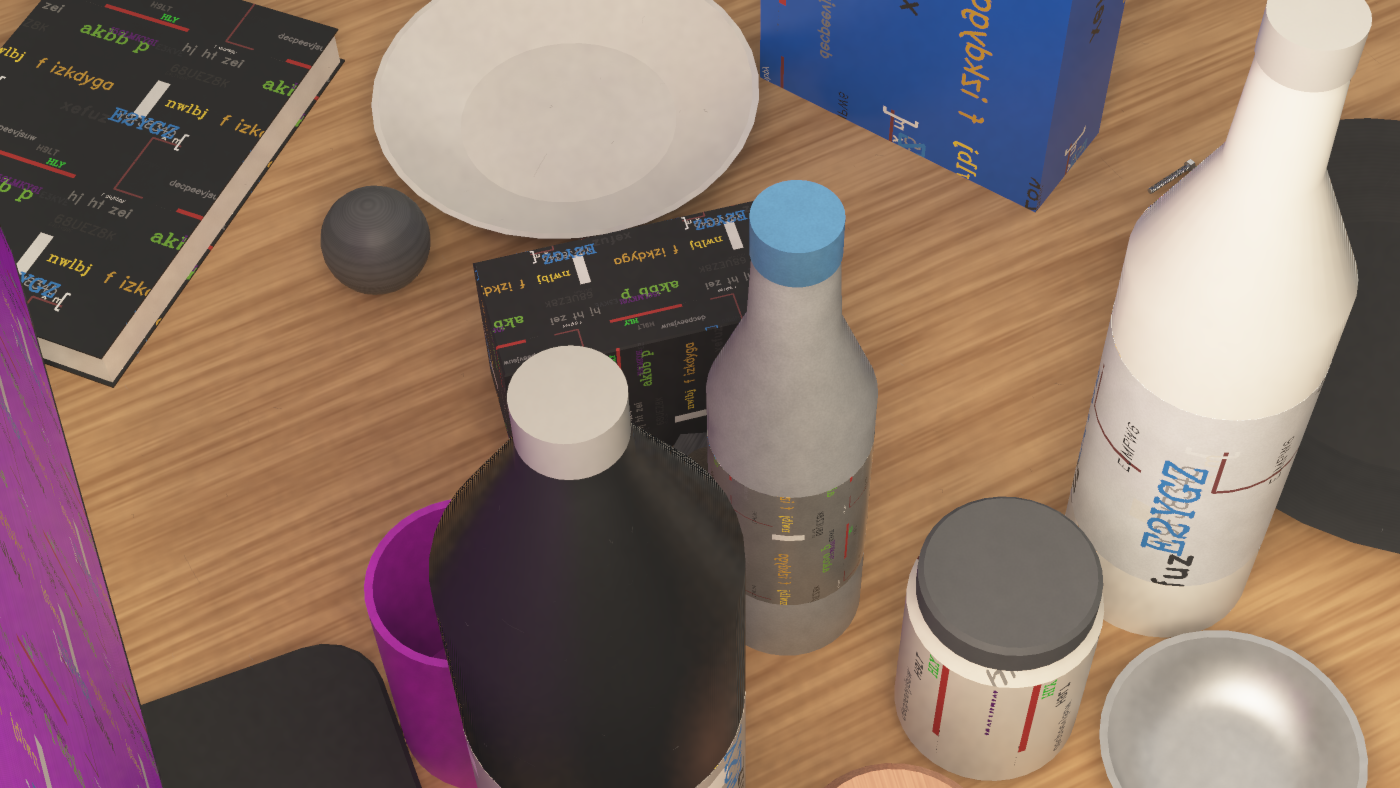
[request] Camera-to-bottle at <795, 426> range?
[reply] 705 millimetres
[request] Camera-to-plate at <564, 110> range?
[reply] 992 millimetres
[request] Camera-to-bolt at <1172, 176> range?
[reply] 963 millimetres
